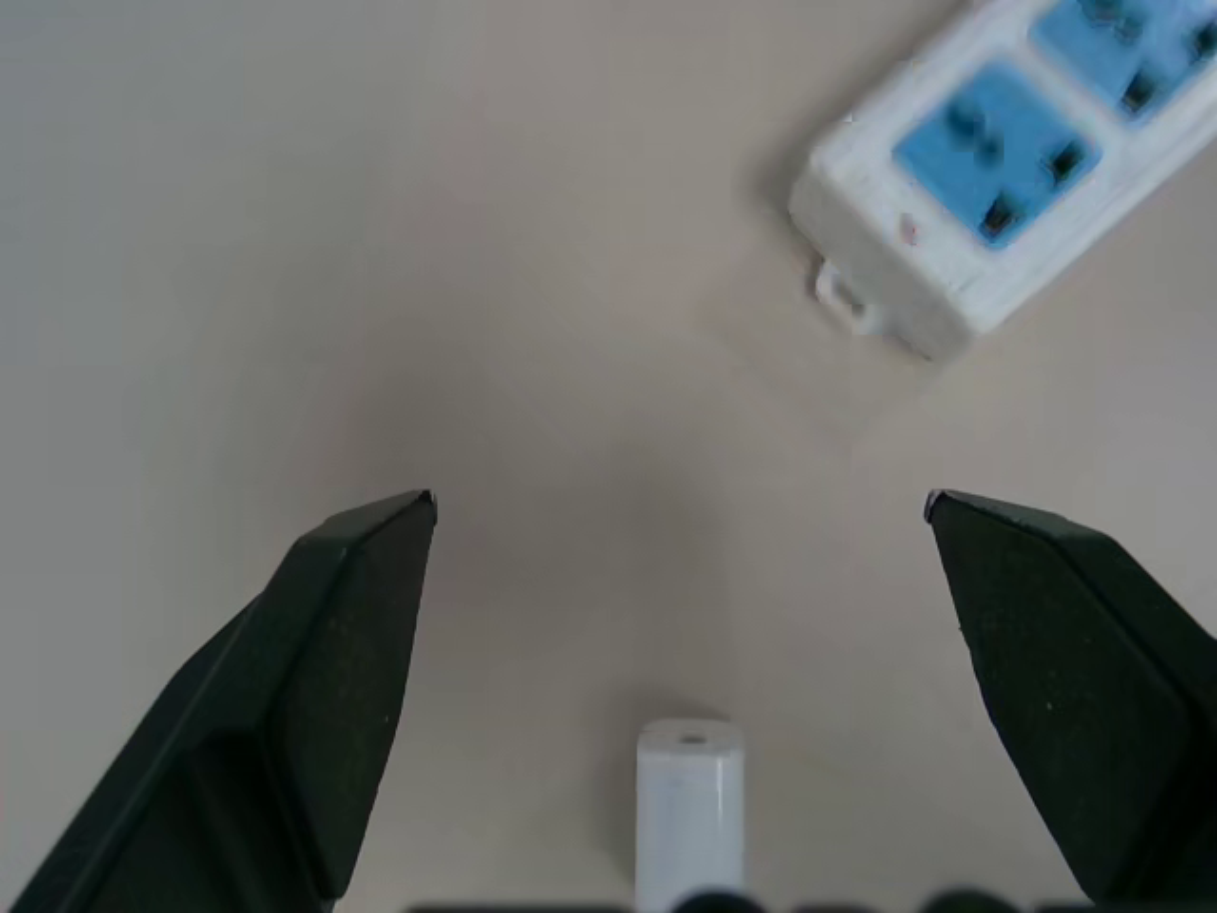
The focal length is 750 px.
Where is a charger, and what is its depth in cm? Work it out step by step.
Position in the image: (685, 809)
Edge pixels: (636, 815), (744, 815)
Apparent size = 744 - 636 = 108 px
Actual size ~ 2.4 cm
Distance = focal length * actual size / apparent size = 750 * 2.4 / 108 = 16.7 cm
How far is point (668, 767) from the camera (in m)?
0.16
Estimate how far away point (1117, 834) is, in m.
0.07
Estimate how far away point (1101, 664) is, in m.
0.07
